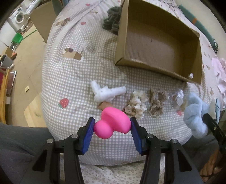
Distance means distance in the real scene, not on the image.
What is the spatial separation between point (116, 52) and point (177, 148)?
0.730ft

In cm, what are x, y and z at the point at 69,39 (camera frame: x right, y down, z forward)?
(-13.9, -18.8, 21.5)

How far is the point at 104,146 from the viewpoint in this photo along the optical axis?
0.547ft

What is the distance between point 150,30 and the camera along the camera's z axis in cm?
21.3

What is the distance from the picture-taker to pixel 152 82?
215 millimetres

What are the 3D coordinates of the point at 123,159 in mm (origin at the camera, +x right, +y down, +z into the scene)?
(29, 157, 175)

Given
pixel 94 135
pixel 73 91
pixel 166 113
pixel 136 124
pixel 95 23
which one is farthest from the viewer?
pixel 95 23

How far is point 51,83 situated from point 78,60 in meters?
0.097

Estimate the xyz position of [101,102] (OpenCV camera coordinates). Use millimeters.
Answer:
(-23, 13, 186)

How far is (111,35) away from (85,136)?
28.6 cm

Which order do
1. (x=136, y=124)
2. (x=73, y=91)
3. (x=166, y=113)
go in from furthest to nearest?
1. (x=166, y=113)
2. (x=73, y=91)
3. (x=136, y=124)

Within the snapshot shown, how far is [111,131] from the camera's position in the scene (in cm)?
10.7

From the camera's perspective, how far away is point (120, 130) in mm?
100

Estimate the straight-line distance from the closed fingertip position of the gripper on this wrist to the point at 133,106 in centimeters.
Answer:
8.1

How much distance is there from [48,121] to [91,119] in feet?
0.490

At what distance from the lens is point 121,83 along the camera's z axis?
197 mm

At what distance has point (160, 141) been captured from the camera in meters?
0.069

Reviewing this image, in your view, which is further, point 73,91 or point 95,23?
point 95,23

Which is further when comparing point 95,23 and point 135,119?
point 95,23

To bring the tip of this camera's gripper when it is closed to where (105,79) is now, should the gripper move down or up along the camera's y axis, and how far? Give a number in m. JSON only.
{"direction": "up", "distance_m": 0.074}

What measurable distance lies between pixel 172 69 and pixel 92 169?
17.42 inches

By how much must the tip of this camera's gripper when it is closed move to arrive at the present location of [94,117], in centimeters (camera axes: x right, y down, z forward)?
(-3.9, 1.2, 5.7)

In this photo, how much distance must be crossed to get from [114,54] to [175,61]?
23.6 cm

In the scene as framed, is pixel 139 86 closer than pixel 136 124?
No

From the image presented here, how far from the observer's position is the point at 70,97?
0.190 metres

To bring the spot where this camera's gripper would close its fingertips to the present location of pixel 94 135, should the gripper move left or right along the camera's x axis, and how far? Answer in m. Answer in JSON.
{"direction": "left", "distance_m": 0.036}

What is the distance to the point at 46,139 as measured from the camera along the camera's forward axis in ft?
0.513
